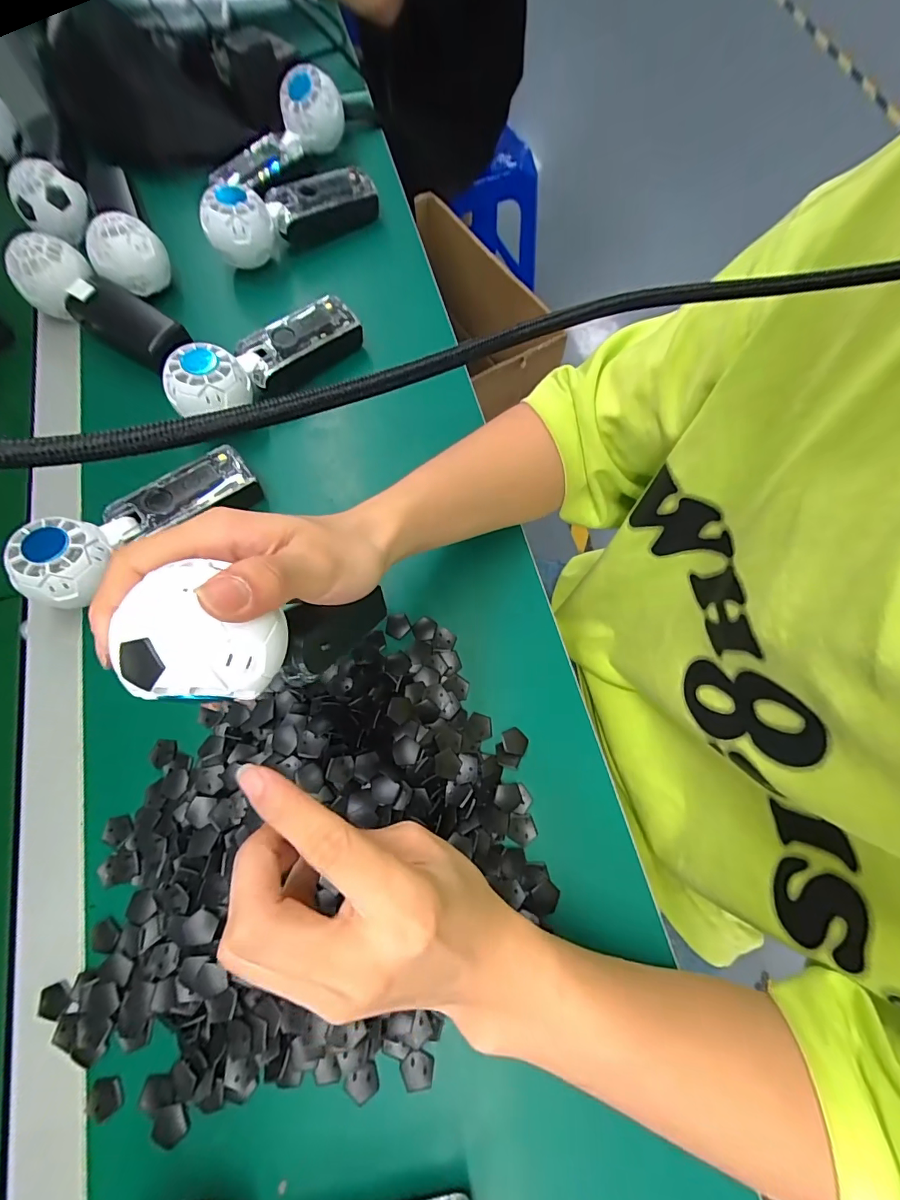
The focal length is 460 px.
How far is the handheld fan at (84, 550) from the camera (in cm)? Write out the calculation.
Opposite edges: (11, 585), (261, 485)
Physical size ≈ 20.0 cm
Size in the image = √((261 - 11)² + (585 - 485)²) = 269 px
Distance = focal length × physical size / size in the image = 460 × 20.0 / 269 = 34.2 cm
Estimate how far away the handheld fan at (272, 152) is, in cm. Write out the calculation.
Opposite edges: (318, 67), (229, 185)
Physical size ≈ 16.5 cm
Size in the image = √((318 - 229)² + (185 - 67)²) = 148 px
Distance = focal length × physical size / size in the image = 460 × 16.5 / 148 = 51.3 cm
